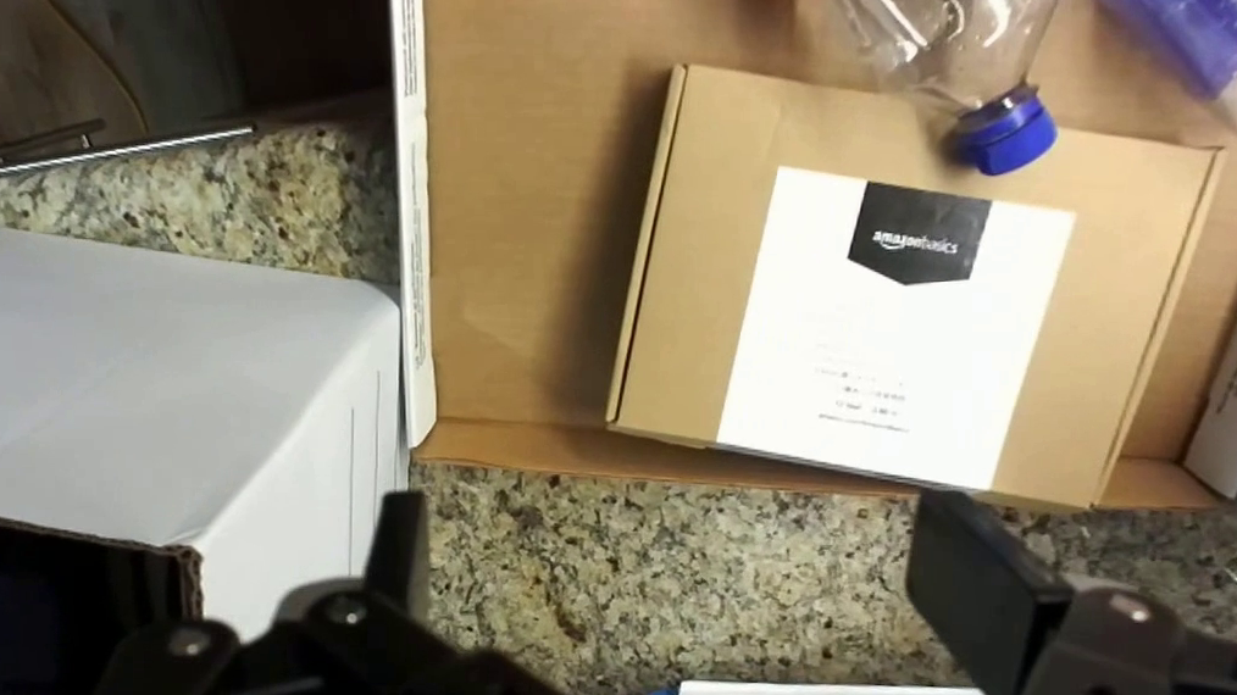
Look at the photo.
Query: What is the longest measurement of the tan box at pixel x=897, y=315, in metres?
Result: Approximately 0.225 m.
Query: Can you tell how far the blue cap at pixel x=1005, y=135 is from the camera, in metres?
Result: Approximately 0.358 m.
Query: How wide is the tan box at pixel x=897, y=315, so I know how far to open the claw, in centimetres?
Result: Just about 14.4 cm.
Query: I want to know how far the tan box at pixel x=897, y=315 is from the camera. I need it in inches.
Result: I'd say 15.7 in.
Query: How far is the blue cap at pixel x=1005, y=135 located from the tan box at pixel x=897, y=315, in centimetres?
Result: I get 8.2 cm.
